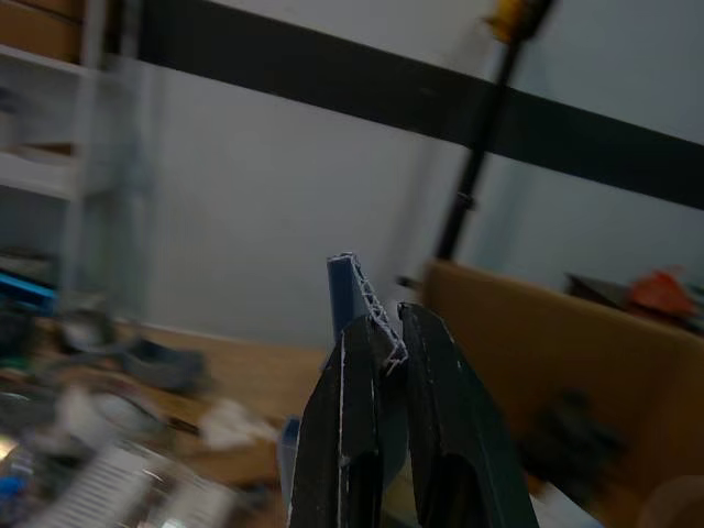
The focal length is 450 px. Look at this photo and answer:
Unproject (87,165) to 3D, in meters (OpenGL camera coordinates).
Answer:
(-0.603, 0.210, -1.003)

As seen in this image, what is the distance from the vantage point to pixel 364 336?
91 millimetres

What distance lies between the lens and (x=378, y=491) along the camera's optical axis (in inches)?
2.58

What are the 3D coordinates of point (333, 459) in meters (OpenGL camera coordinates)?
(-0.003, -0.030, -0.066)

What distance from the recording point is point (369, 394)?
0.245 feet

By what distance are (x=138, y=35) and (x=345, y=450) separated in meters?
1.110

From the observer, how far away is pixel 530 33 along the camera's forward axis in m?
0.839

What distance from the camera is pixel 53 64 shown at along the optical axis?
0.876m

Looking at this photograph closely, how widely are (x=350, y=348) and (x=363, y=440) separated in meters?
0.022

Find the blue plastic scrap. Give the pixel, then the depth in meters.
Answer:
(350,288), 0.121 meters

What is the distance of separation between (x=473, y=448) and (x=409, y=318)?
0.034m

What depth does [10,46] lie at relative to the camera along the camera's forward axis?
85.9 centimetres

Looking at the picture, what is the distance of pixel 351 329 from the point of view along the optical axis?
94 millimetres

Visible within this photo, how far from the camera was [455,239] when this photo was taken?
969 mm
